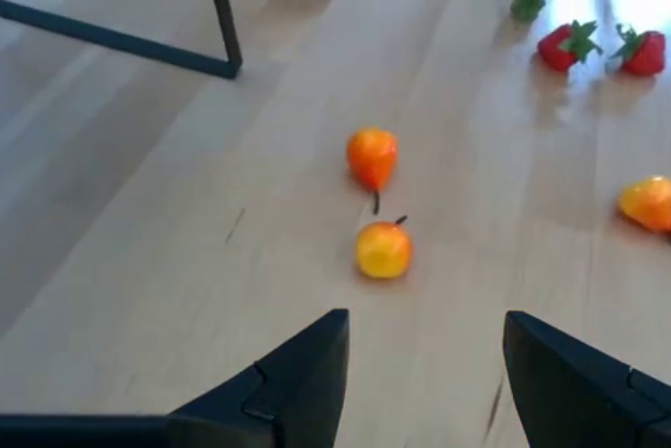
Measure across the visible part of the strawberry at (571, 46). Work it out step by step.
Physical size: about 3.1 cm
Edge pixels: (560, 26), (579, 61)
Apparent size = sqrt((579 - 560)^2 + (61 - 26)^2) = 40 px
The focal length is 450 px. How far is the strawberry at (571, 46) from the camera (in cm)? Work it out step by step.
Depth = focal length * physical size / apparent size = 450 * 3.1 / 40 = 34.9 cm
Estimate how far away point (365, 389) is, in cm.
21.9
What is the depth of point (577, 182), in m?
0.303
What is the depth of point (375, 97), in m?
0.325
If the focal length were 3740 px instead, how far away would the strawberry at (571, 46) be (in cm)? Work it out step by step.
Depth = focal length * physical size / apparent size = 3740 * 3.1 / 40 = 289.9 cm
